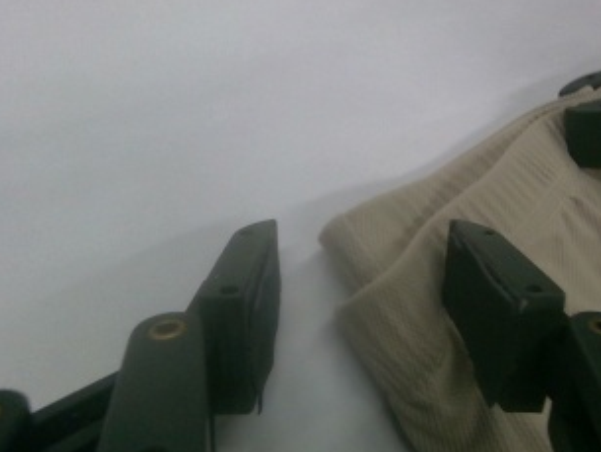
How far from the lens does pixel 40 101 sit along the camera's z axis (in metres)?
0.12

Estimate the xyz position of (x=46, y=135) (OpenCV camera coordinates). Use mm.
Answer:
(-69, -25, 119)

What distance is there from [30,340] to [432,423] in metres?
0.09

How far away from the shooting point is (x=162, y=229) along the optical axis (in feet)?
0.37

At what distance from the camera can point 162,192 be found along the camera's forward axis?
0.385ft

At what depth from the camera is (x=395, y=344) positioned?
8.7cm

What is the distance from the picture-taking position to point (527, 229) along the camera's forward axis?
0.395 ft

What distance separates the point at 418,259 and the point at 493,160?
56 millimetres

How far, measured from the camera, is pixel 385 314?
0.09 metres

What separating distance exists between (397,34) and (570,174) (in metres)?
0.09

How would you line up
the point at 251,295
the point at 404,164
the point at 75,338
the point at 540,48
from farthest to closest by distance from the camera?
the point at 540,48 > the point at 404,164 > the point at 75,338 > the point at 251,295

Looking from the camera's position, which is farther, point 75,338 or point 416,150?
point 416,150

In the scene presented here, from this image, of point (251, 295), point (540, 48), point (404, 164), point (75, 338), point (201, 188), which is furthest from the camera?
point (540, 48)

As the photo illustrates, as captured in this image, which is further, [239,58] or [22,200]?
[239,58]

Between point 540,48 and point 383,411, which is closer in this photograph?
point 383,411

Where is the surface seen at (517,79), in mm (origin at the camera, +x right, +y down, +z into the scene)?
(93, -62, 178)

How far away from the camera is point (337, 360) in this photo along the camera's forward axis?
3.53 inches

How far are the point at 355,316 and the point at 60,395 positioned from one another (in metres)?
0.06

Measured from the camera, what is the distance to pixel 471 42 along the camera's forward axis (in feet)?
0.60

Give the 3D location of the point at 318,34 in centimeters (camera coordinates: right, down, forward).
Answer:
(0.7, -7.3, 16.3)

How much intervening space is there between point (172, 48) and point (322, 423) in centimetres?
12.4

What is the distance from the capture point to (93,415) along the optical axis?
0.06 metres
